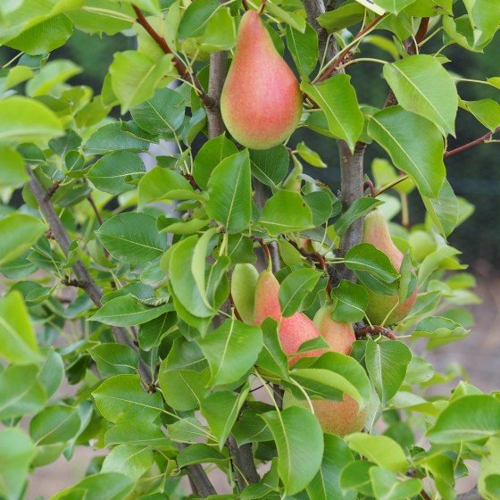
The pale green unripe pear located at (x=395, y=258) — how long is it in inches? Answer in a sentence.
End to end, the pale green unripe pear located at (x=395, y=258) spans about 4.0 inches.
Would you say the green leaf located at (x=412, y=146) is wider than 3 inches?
no
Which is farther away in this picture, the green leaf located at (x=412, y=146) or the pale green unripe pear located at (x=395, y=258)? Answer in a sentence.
In terms of distance to the camera, between the green leaf located at (x=412, y=146) and the pale green unripe pear located at (x=395, y=258) the larger belongs to the pale green unripe pear.
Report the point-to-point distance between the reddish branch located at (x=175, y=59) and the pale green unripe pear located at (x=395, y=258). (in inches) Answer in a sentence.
A straight line from the reddish branch located at (x=175, y=59) to the pale green unripe pear located at (x=395, y=258) would be 12.0 inches long.
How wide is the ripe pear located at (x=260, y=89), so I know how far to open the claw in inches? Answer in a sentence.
The ripe pear located at (x=260, y=89) is approximately 2.2 inches in width.
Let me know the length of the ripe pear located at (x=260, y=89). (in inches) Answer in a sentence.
The maximum extent of the ripe pear located at (x=260, y=89) is roughly 4.0 inches.
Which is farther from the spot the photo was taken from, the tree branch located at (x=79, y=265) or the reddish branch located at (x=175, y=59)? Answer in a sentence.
Given the tree branch located at (x=79, y=265) and the reddish branch located at (x=175, y=59), the farther one from the lens is the tree branch.
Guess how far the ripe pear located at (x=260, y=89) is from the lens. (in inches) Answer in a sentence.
From the viewpoint of this photo, the ripe pear located at (x=260, y=89) is 34.1 inches away.
